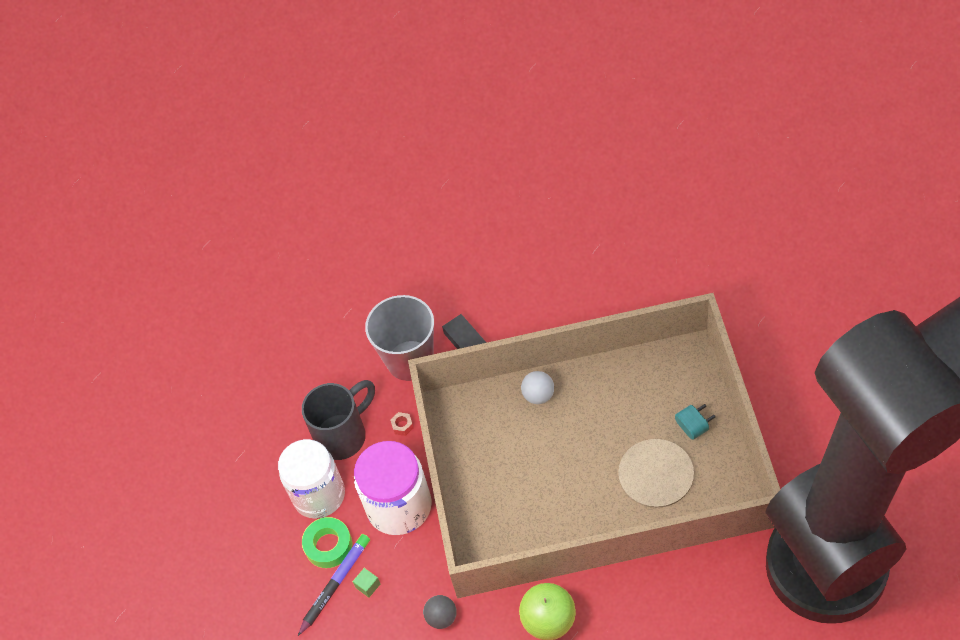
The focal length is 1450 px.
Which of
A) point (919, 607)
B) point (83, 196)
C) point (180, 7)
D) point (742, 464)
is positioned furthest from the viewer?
point (180, 7)

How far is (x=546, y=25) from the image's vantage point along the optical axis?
2.239 metres

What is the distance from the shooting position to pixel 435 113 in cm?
216.8

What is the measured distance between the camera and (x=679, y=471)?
5.915 feet

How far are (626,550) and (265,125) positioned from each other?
2.907ft

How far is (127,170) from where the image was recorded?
2173 millimetres

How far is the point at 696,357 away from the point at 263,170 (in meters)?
0.706

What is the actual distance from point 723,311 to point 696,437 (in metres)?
0.199

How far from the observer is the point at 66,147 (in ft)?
7.252

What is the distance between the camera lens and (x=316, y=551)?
178.4cm

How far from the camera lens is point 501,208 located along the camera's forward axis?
206.0 cm

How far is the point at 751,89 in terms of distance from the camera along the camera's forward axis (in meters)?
2.127

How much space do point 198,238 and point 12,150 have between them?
364 millimetres

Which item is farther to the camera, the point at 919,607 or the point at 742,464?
the point at 742,464

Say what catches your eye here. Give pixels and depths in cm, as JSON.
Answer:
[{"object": "cube", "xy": [366, 582], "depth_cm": 175.2}, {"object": "ball", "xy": [537, 387], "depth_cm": 184.7}]

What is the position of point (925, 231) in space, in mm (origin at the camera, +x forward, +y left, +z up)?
(1962, -602, 120)

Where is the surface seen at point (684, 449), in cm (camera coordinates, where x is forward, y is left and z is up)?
(182.3, -25.7, -16.3)
